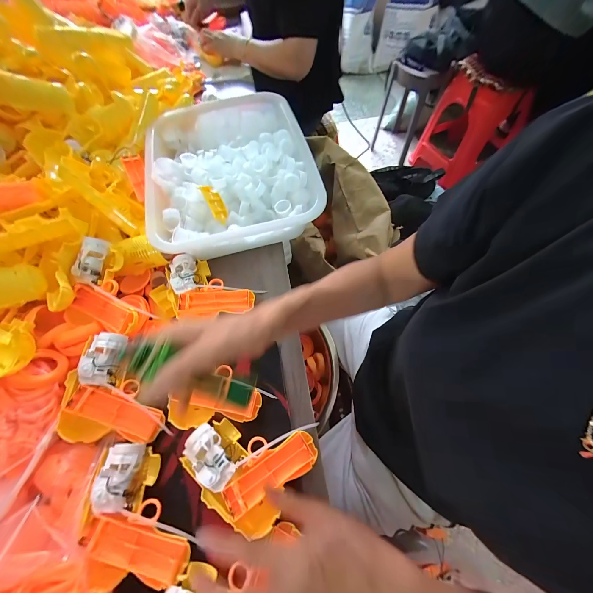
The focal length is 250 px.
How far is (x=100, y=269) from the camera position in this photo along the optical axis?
385mm

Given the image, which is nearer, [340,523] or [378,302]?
[340,523]

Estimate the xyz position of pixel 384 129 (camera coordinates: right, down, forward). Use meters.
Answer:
(0.567, -1.072, 1.626)

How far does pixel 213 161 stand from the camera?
1.609 feet

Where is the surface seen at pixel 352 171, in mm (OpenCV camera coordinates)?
(149, -334, 678)

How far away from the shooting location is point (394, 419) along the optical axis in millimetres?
314

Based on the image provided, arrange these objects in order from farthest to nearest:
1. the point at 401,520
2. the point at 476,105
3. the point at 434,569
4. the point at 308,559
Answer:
the point at 476,105 → the point at 434,569 → the point at 401,520 → the point at 308,559

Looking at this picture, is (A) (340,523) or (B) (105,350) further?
(B) (105,350)

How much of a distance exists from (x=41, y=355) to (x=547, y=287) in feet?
1.80

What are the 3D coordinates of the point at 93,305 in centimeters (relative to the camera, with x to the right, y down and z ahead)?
(-30.1, 1.3, 37.6)

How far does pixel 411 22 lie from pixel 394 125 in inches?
26.02

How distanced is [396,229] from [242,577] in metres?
0.75

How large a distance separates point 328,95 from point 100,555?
119.7 cm

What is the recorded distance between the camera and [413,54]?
120.6cm

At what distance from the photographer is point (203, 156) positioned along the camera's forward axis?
512mm

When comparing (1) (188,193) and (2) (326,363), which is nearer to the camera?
(1) (188,193)

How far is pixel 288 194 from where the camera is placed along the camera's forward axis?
45.9 centimetres

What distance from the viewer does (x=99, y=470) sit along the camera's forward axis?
0.31 metres

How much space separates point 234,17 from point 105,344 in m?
1.20

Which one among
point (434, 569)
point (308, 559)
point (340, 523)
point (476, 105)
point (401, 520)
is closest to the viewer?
point (308, 559)

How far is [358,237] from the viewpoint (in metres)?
0.64

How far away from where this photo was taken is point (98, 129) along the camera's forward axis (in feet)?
1.55

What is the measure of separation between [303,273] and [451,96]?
1.18 m
